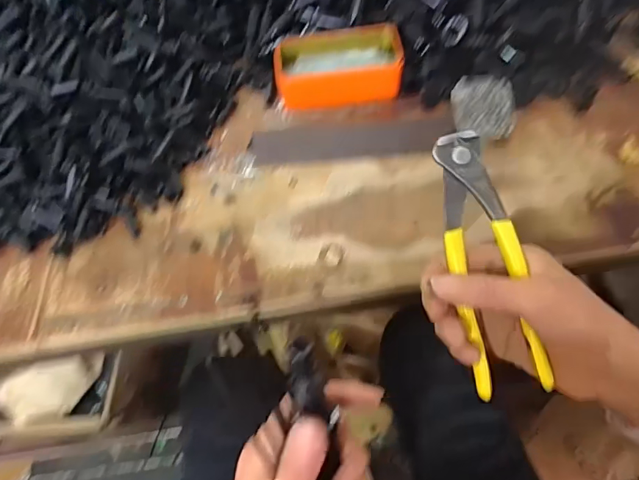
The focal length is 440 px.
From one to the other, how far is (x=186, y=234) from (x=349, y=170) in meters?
0.186

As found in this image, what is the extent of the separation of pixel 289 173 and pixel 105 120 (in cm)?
20.5

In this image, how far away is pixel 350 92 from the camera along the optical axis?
523mm

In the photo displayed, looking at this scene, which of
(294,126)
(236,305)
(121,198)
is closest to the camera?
(236,305)

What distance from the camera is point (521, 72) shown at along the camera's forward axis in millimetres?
510

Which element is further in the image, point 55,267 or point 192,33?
point 192,33

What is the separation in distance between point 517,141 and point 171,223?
385 mm

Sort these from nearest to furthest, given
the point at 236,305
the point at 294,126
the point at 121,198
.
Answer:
1. the point at 236,305
2. the point at 121,198
3. the point at 294,126

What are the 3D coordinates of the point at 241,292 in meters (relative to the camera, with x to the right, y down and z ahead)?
(-0.073, 0.049, 0.414)

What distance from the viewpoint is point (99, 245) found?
445 millimetres

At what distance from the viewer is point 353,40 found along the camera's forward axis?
1.756ft

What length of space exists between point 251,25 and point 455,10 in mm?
257

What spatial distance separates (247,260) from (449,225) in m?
0.217

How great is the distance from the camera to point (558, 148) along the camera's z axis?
47.0 centimetres

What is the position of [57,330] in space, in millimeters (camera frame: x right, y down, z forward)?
(-245, 84, 408)

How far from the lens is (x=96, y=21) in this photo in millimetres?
514

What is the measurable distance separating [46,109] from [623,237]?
0.598 meters

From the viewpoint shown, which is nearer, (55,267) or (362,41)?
(55,267)

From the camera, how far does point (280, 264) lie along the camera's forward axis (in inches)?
16.79

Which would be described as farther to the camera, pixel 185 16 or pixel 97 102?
pixel 185 16

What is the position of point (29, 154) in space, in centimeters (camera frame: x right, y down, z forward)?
(-31.0, -9.1, 46.8)

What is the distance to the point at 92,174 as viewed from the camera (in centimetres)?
45.5

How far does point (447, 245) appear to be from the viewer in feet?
0.926
